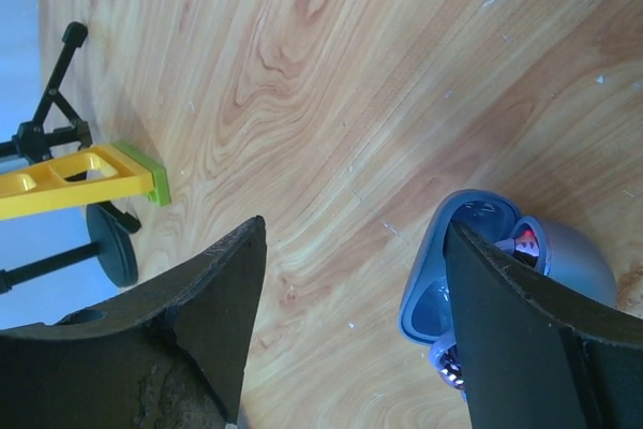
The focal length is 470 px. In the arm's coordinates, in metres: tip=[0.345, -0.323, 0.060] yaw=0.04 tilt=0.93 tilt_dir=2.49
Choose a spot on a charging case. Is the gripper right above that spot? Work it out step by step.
Charging case: pixel (424, 277)
Spot straight below the gripper: (435, 195)
Error right in the image ≈ 0.019 m, ignoring height (the point only appears left of the landing spot because of the viewpoint)
Error up in the image ≈ -0.014 m
Image right, in the arm's axes = (cos(yaw), sin(yaw)) = (cos(0.04), sin(0.04)) = (0.999, 0.040)
Image up, in the arm's axes = (-sin(yaw), cos(yaw)) = (-0.040, 0.999)
Move = error right × image right + error up × image up = 0.019 × (0.999, 0.040) + (-0.014) × (-0.040, 0.999) = (0.020, -0.013) m
New position = tip + move = (0.345, -0.323) + (0.020, -0.013) = (0.365, -0.336) m
Distance to move = √(0.020² + (-0.013)²) = 0.024 m
Lined up (within 0.02 m)? 0.024 ≥ 0.02, so no
